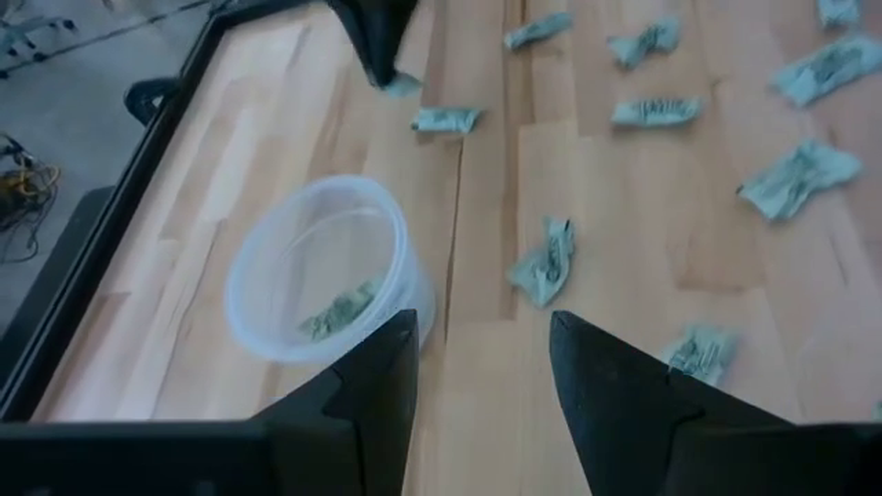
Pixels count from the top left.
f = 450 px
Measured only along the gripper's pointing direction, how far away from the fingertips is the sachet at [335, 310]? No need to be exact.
Something like 15 centimetres.
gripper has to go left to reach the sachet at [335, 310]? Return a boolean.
true
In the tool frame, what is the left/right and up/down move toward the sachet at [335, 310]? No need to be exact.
It's 8 centimetres left and 7 centimetres down in the gripper's frame.
